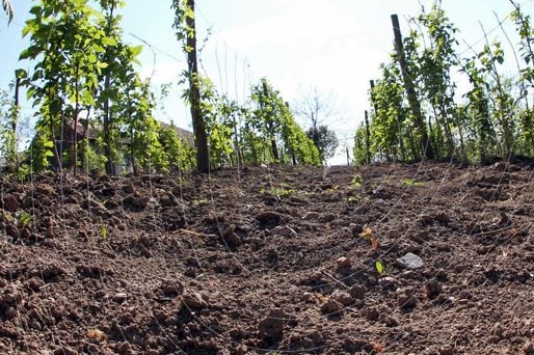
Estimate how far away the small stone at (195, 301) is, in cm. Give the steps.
Endpoints: (180, 299), (207, 302)
True size ~ 15.5 cm
Apparent size = sqrt((207 - 180)**2 + (302 - 299)**2) = 27 px
Focal length ~ 630 px
Distance = focal length * true size / apparent size = 630 * 15.5 / 27 = 361.7 cm
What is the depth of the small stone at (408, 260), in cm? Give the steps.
Endpoints: (396, 260), (423, 260)
True size ~ 17.4 cm
Apparent size = 423 - 396 = 27 px
Distance = focal length * true size / apparent size = 630 * 17.4 / 27 = 406.0 cm
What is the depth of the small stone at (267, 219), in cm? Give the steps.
Endpoints: (255, 219), (281, 219)
True size ~ 20.7 cm
Apparent size = 281 - 255 = 26 px
Distance = focal length * true size / apparent size = 630 * 20.7 / 26 = 501.6 cm
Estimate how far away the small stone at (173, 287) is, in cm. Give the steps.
Endpoints: (159, 288), (184, 288)
True size ~ 14.9 cm
Apparent size = 184 - 159 = 25 px
Distance = focal length * true size / apparent size = 630 * 14.9 / 25 = 375.5 cm
